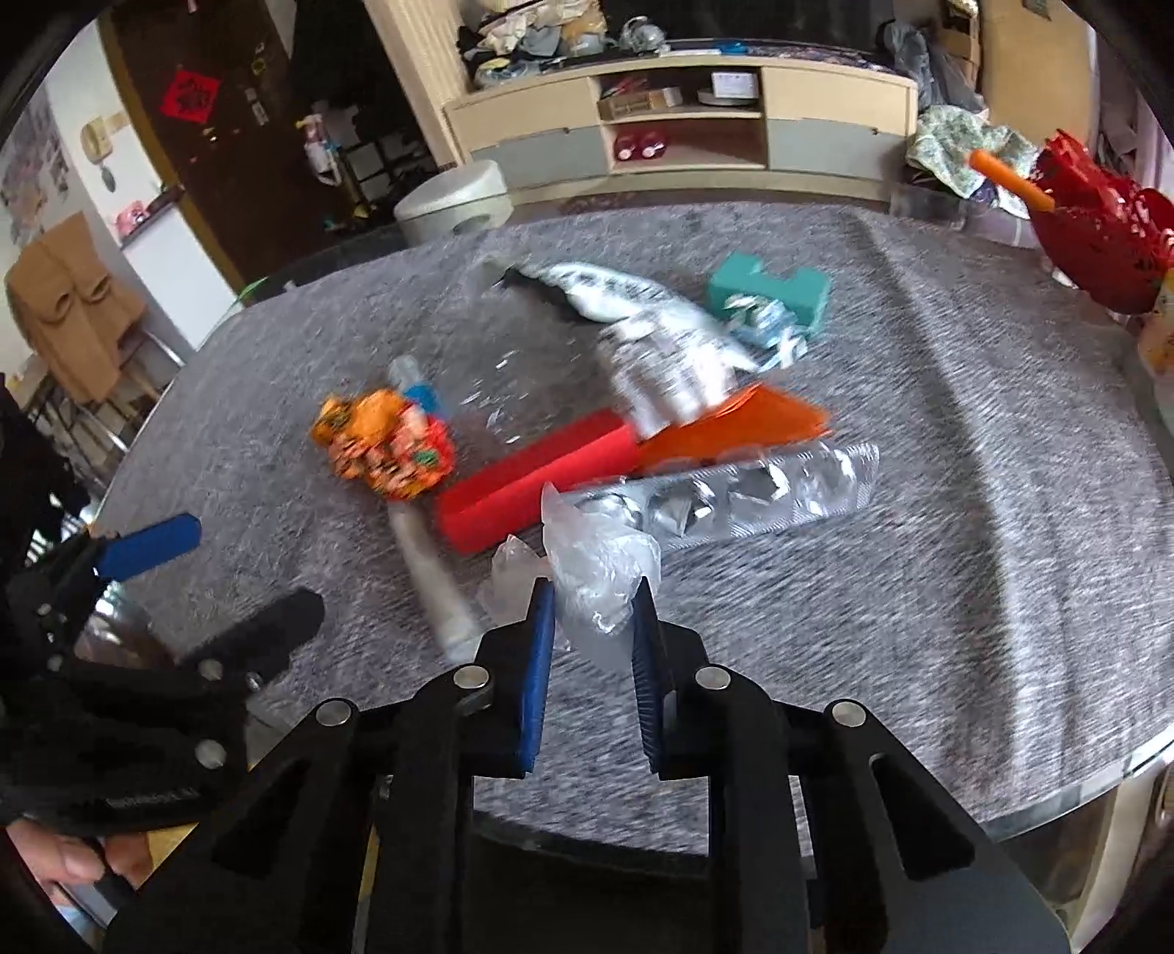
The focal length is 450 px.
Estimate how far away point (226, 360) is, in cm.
38.5
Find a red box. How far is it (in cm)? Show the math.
Position in the image: (491, 505)
Edges: (441, 532), (632, 430)
Size in the image = sqrt((632 - 441)^2 + (532 - 430)^2) = 217 px
True size ≈ 8.1 cm
Distance from the camera = focal length * true size / size in the image = 450 * 8.1 / 217 = 16.8 cm
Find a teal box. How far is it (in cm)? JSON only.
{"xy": [805, 293], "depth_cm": 19.5}
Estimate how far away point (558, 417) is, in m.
0.207
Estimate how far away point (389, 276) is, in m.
0.356
